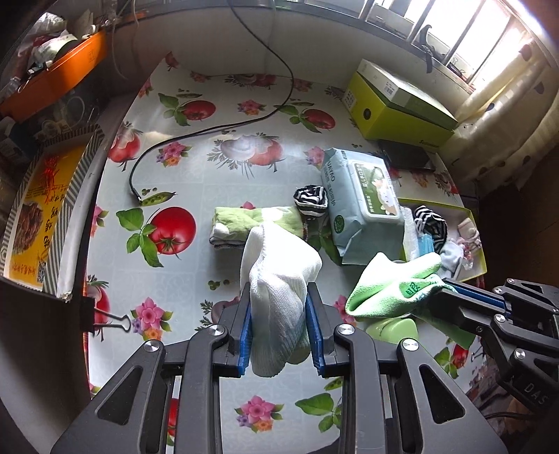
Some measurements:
Input: Looking at this photo, what's the depth of pixel (377, 110)? (Unit: inches)
Output: Maybe 13.4 in.
Input: What's the camera depth reading for pixel (151, 84)? (Unit: inches)
Output: About 11.3 in from the camera.
Input: Depth order question: does pixel (348, 242) come after pixel (189, 104) going away from the camera?
Output: No.
Input: Of the two, pixel (248, 387) and pixel (158, 232), which one is farther back?
Output: The farther one is pixel (158, 232).
Input: If I drew a straight line from pixel (174, 311) to pixel (158, 232), how long would it be? (Unit: inches)
Output: Around 4.2 in.
Input: How far away from the viewer does pixel (174, 311) sit? (Unit: inches)
Output: It's 8.9 in away.
Input: Judging from the image, how far is pixel (377, 110) from pixel (151, 84)? (Unit: inches)
Output: approx 17.5 in
